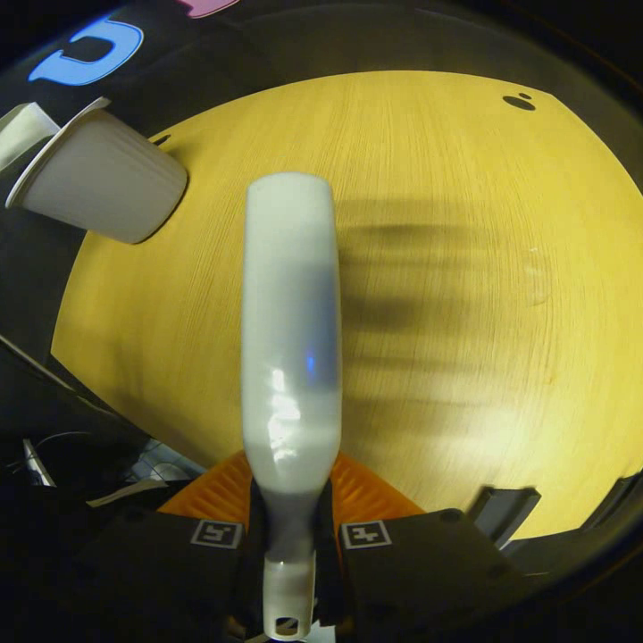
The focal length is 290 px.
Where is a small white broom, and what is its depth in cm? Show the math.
Position in the image: (290, 329)
Endpoints: (241, 407), (341, 407)
Size in pixels = 341 - 241 = 100 px
True size ≈ 3.5 cm
Depth = focal length × true size / size in pixels = 290 × 3.5 / 100 = 10.2 cm
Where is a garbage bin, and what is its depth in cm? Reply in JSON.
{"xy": [102, 179], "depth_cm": 25.0}
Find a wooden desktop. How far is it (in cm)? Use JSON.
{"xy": [473, 313], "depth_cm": 19.7}
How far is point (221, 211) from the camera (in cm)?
34.4
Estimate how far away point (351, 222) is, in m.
0.257
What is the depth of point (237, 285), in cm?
31.0
